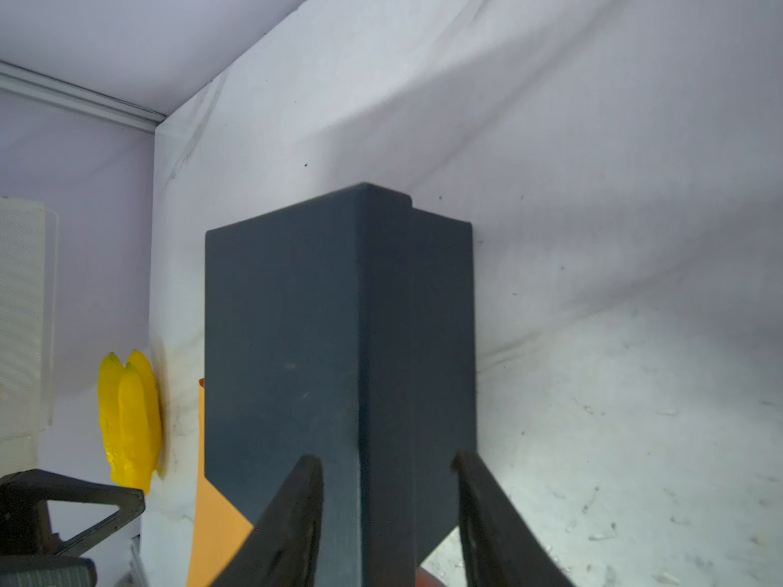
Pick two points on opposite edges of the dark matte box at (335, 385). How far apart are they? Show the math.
Physical span ~ 14.0 cm
Opposite edges: (206, 385), (474, 385)
Span in the image = 474 - 206 = 268 px
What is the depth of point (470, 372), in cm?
15.5
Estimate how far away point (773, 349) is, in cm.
9.7
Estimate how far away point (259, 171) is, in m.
0.311
